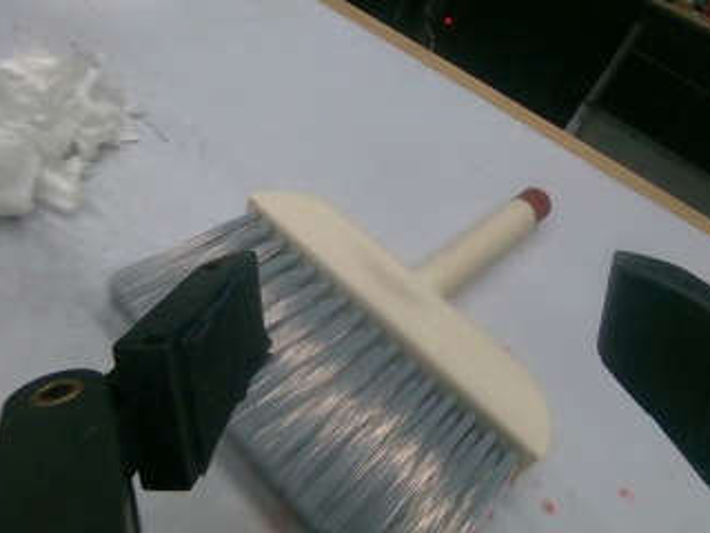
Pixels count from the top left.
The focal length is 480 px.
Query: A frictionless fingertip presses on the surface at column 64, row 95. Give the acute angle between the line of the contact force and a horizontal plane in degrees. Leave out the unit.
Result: 86
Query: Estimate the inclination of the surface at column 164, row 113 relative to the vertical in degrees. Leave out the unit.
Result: 90
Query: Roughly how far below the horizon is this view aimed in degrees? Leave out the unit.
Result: 42
